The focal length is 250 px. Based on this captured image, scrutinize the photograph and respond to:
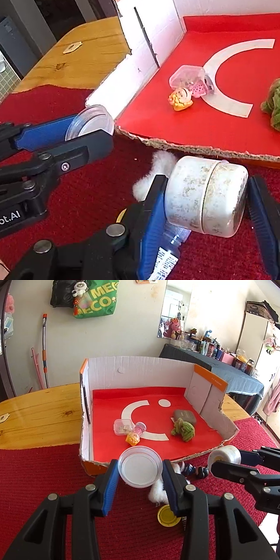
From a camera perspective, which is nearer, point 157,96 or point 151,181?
point 151,181

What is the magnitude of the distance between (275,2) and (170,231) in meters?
0.281

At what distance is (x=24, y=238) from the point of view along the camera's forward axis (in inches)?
9.71

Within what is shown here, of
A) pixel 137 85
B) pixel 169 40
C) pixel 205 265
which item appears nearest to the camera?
pixel 205 265

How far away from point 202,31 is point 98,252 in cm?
33.5

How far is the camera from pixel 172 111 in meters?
0.252

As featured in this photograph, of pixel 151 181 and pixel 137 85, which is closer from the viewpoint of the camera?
pixel 151 181

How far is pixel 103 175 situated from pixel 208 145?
0.109 m

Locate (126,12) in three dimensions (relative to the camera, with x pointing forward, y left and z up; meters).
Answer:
(0.256, 0.022, 0.140)

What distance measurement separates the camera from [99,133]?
0.526 feet

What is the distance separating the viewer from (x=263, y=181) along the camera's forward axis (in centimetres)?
9.8

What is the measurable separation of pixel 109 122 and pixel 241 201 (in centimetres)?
11.2

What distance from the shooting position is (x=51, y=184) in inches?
5.03

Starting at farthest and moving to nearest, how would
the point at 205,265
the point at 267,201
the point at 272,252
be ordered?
the point at 205,265 → the point at 267,201 → the point at 272,252

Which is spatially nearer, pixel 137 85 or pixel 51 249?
pixel 51 249

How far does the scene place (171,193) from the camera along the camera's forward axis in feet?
0.348

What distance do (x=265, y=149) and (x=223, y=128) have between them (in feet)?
0.147

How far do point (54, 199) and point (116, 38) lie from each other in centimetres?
34.0

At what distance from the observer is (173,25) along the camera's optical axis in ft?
1.083

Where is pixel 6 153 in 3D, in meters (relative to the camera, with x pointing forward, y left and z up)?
(0.179, 0.108, -0.012)

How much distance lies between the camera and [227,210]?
3.70 inches

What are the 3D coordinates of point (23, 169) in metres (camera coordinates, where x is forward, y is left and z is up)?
(0.123, 0.063, -0.017)

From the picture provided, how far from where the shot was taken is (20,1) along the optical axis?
217.4 cm
